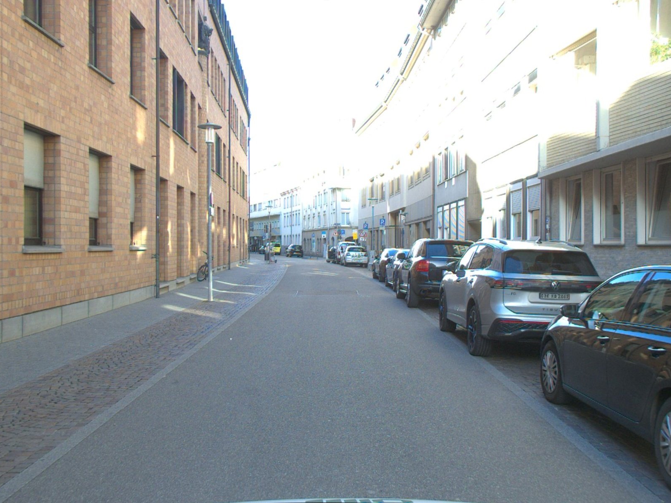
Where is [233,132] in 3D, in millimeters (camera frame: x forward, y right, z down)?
(45542, -6894, -7639)

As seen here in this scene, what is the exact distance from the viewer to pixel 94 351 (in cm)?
1027

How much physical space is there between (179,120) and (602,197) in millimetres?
15904

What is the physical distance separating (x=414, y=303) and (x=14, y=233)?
31.3 ft

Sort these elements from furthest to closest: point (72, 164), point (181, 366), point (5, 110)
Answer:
point (72, 164) → point (5, 110) → point (181, 366)

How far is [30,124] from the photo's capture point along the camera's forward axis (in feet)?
38.5

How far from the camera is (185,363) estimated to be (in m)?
8.84

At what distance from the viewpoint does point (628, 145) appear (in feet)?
38.0

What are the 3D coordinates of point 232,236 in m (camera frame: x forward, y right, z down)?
(44.91, -6.83, -0.95)

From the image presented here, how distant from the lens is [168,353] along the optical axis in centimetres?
979

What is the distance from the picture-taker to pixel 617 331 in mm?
5616

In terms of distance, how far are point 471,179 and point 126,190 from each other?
14.0 meters

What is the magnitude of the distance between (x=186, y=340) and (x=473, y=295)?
4573 millimetres

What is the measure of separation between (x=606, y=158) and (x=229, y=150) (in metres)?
32.0

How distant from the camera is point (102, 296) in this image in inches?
594

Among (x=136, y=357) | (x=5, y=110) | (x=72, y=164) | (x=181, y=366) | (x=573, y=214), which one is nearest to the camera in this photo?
(x=181, y=366)

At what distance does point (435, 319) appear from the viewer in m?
13.9

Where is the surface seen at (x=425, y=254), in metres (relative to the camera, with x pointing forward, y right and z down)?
(16.47, 2.17, 0.07)

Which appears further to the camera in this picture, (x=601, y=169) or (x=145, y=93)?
(x=145, y=93)

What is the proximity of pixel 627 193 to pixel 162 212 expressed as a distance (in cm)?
1416

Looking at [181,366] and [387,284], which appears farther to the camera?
[387,284]

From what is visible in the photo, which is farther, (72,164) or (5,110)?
(72,164)

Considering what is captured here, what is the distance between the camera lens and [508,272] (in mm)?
9157
